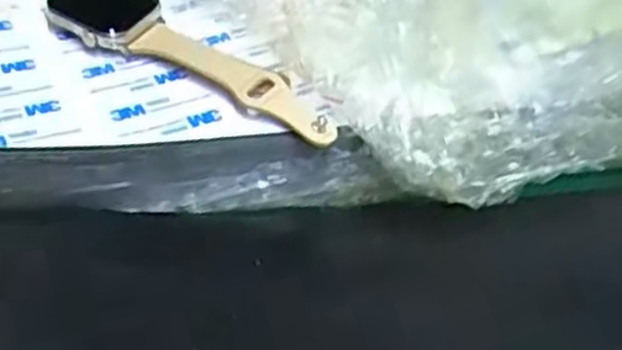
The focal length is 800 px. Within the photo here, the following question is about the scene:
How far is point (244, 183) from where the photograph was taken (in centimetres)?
29.6

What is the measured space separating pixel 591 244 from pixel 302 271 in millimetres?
115

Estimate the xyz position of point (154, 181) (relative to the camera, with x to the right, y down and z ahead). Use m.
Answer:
(-0.057, 0.003, 0.288)

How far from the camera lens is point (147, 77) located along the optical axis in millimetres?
299

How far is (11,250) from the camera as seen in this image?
0.28 meters

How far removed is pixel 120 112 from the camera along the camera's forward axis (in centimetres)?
28.5

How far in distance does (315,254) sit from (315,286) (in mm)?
14

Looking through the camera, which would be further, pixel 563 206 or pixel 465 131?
pixel 563 206

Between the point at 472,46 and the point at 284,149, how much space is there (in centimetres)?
8.3

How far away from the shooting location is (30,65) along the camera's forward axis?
29.7cm

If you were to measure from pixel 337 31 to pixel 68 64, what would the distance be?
0.10 meters

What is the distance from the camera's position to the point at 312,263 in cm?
31.8

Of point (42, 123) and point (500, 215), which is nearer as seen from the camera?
point (42, 123)

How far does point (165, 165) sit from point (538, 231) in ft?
0.49

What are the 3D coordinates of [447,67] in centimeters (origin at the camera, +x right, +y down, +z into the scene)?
(4.9, -3.9, 29.4)

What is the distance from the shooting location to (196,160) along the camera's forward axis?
286 mm

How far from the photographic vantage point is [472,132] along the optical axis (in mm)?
286

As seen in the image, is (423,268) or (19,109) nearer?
(19,109)

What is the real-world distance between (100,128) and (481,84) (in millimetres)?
141

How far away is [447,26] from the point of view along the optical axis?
0.30 metres

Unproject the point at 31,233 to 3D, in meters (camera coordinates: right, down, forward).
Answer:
(-0.101, 0.021, 0.283)
